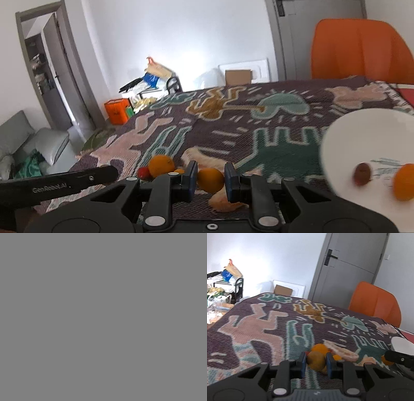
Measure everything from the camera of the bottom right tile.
Tell me if the patterned cloth at pixel (256, 327) is nearer to the camera than 170 mm. Return a boolean. Answer: False
Relative to the camera, is pixel (348, 386) nearer than the brownish-yellow fruit at pixel (316, 361)? Return a boolean. Answer: True
Say how far pixel (348, 386) is from pixel (337, 255). A rough figure will do. Answer: 1714 mm
